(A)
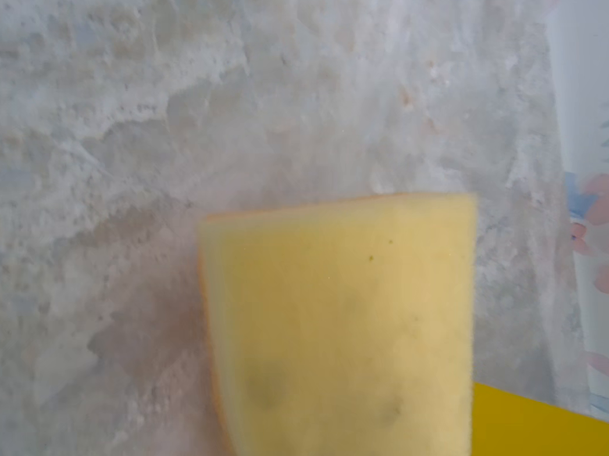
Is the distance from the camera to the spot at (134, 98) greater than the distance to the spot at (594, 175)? nope
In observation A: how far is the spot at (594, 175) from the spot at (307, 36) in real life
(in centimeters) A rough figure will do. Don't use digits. thirty-six centimetres
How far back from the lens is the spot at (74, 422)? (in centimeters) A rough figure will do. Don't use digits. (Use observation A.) ten centimetres
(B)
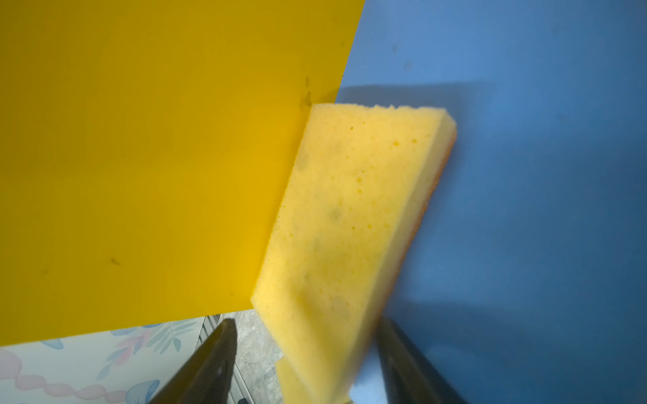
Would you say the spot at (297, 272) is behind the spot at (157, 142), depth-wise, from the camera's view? yep
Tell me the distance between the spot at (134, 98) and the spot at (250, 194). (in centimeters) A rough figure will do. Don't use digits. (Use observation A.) five centimetres
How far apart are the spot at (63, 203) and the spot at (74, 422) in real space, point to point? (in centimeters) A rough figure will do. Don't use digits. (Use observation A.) six centimetres
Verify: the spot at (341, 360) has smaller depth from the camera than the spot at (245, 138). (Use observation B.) yep
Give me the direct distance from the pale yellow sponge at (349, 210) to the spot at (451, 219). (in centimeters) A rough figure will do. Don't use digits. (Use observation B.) four centimetres
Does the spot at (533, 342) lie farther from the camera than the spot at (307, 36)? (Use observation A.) yep
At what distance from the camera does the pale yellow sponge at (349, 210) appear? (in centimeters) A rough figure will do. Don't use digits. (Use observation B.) ten centimetres
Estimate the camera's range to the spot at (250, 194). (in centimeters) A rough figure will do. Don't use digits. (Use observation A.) fourteen centimetres
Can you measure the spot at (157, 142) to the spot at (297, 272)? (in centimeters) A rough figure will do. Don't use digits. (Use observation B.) eight centimetres
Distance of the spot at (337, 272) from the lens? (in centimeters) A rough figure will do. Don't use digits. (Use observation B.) ten centimetres
